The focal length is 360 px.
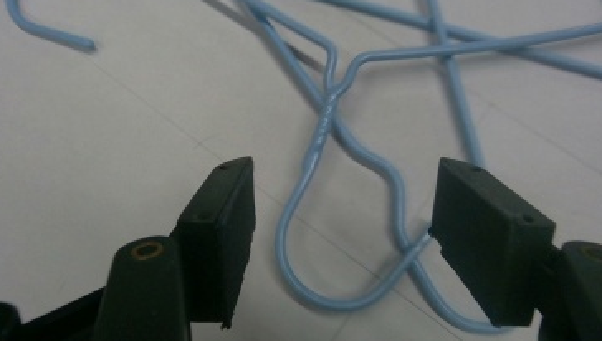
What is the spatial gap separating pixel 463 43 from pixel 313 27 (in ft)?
0.23

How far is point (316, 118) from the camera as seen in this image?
0.16 m

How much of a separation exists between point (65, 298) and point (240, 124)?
96 millimetres

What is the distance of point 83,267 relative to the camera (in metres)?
0.14

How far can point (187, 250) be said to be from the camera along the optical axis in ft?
0.23

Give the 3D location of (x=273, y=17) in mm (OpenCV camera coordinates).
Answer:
(-13, -72, 169)

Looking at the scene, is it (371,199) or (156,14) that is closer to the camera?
(371,199)

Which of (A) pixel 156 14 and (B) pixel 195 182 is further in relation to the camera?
(A) pixel 156 14

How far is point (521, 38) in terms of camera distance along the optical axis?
162mm

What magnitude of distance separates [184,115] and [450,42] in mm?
127

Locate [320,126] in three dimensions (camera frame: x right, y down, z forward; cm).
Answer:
(0.8, -1.9, 15.5)

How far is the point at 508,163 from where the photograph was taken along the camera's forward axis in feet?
0.50

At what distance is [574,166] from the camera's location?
15.0 cm

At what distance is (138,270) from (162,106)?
0.375 feet

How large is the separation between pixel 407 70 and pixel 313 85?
44 millimetres

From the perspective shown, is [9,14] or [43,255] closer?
[43,255]

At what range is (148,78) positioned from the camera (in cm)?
16.4

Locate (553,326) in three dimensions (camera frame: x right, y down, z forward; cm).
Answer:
(4.5, 2.8, 6.3)

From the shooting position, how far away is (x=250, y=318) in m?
0.14

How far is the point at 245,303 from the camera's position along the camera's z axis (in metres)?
0.14

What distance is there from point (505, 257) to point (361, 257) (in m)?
0.08
